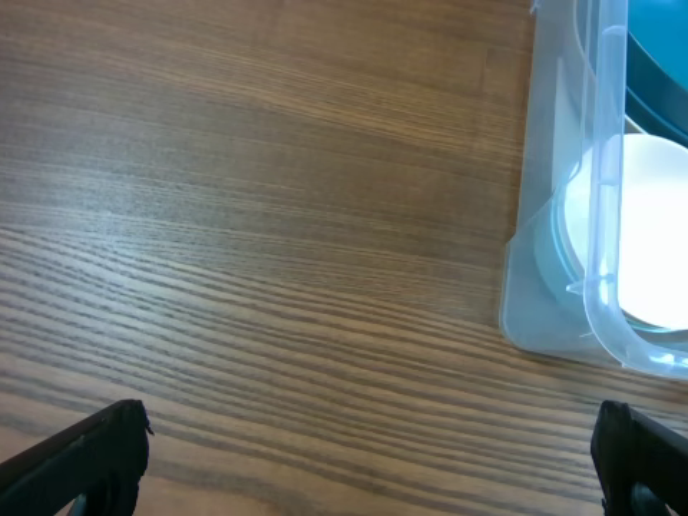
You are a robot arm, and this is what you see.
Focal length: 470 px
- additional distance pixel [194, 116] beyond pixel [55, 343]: 0.045 metres
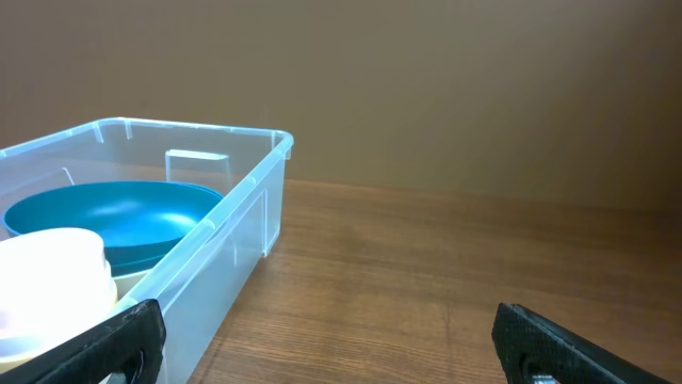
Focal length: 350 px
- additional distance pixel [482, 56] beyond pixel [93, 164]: 0.080 metres
